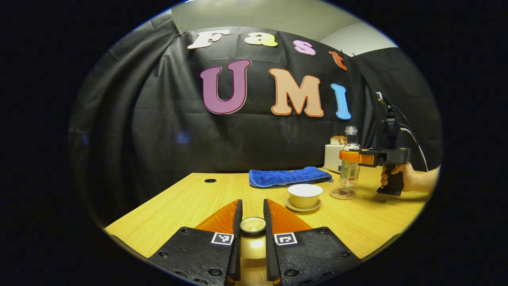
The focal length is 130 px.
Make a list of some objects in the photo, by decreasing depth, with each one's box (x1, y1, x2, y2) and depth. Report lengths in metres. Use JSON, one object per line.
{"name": "colorful wall letter", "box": [331, 84, 351, 120], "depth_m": 0.670}
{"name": "white toaster", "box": [323, 144, 345, 173], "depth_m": 0.585}
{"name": "colorful wall letter", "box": [269, 68, 324, 117], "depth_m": 0.577}
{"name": "colorful wall letter", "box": [200, 60, 252, 114], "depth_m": 0.569}
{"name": "blue towel", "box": [249, 166, 333, 188], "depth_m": 0.451}
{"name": "round coaster", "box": [330, 188, 356, 200], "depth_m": 0.305}
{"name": "white bowl", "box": [288, 184, 323, 209], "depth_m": 0.239}

